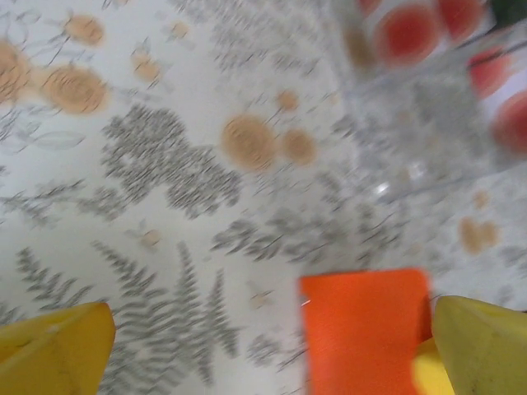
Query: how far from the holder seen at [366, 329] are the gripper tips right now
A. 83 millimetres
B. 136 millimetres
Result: B. 136 millimetres
